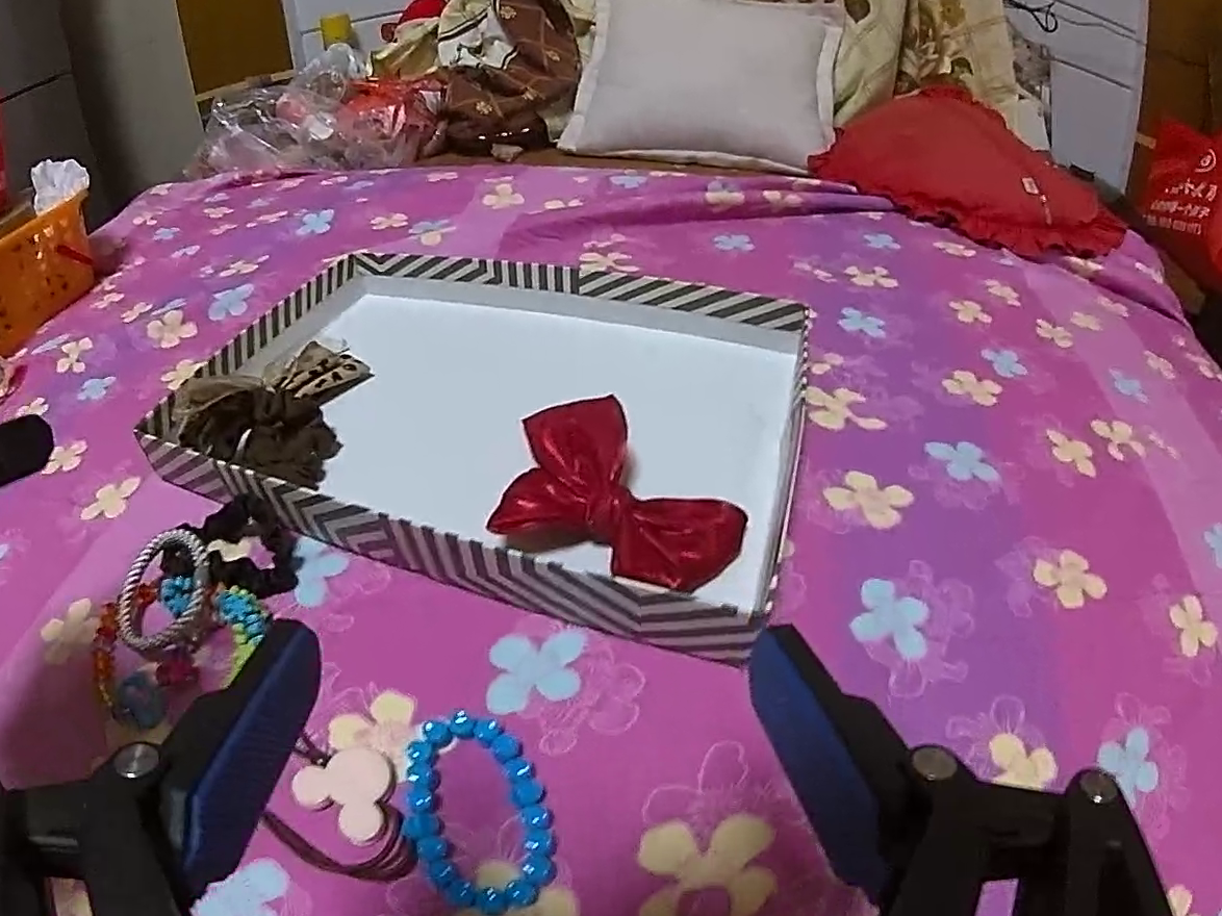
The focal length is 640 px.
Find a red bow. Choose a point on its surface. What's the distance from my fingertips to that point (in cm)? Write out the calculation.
Where the fingertips would meet: at (533, 633), depth ≈ 12.9 cm
Red bow: at (670, 542), depth ≈ 24.3 cm
Ahead = object depth − fingertip depth = 24.3 − 12.9 = 11.4 cm
Right of the fingertips ≈ 5.4 cm
Down from the fingertips ≈ -0.3 cm
Total distance = √(ahead² + right² + down²) = √(11.4² + 5.4² + (-0.3)²) = 12.6 cm
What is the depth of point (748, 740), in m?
0.194
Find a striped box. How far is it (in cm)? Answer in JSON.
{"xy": [607, 603], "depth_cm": 21.8}
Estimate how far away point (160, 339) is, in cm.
46.4
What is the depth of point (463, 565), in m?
0.240
